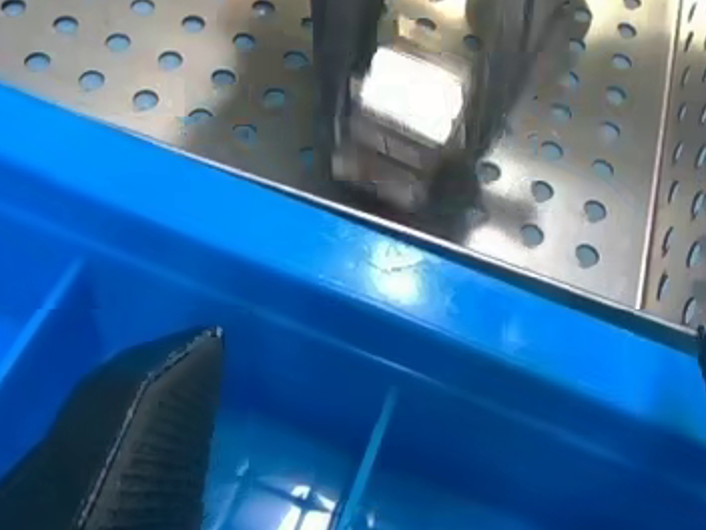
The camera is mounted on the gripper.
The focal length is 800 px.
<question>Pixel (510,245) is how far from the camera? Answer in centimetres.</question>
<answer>19.9cm or so.</answer>
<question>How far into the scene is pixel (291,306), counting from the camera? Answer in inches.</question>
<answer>Looks like 4.8in.</answer>
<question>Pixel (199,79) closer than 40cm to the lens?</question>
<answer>yes</answer>
